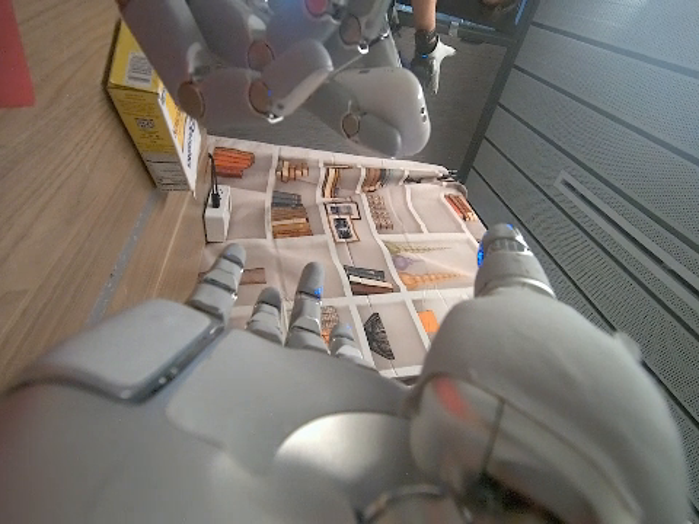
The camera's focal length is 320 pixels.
* **camera-to-point (156, 226) distance:** 0.465 meters
* **camera-to-point (361, 213) distance:** 0.975 meters
* **camera-to-point (275, 236) distance:** 0.852 meters
* **camera-to-point (297, 58) distance:** 0.115 meters
* **camera-to-point (0, 31) distance:** 0.156 meters
